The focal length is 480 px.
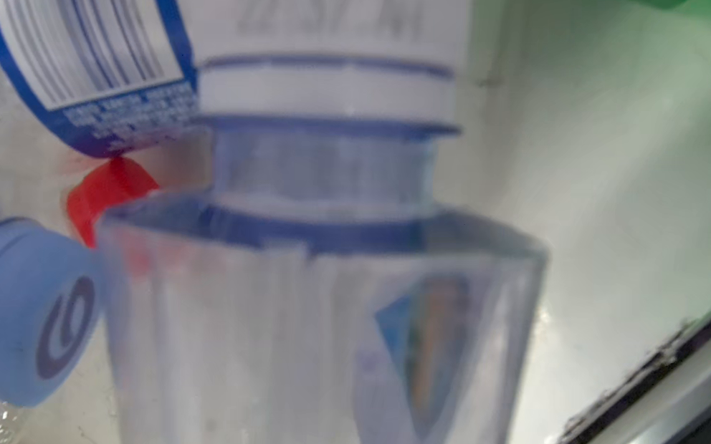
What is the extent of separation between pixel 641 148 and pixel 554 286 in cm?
3.8

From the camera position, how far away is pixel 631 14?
0.134 meters

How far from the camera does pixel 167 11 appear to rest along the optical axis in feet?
0.284

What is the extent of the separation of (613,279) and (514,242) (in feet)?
0.091

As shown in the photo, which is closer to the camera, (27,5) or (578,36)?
(27,5)

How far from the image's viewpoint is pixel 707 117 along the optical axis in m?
0.135

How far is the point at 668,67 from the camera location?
0.442ft

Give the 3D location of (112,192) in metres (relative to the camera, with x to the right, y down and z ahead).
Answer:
(-0.062, -0.007, 0.116)

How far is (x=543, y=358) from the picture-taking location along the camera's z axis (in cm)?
14.3

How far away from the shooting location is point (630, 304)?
0.460 feet

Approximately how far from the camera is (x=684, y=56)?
134 mm

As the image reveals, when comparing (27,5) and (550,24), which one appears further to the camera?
(550,24)

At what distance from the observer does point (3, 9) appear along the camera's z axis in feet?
0.288

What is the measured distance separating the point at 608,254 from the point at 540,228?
1.8cm

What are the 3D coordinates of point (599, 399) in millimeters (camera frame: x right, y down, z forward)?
(67, 48, 143)

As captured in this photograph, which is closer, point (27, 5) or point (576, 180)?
point (27, 5)

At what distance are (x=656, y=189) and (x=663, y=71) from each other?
2.7 cm
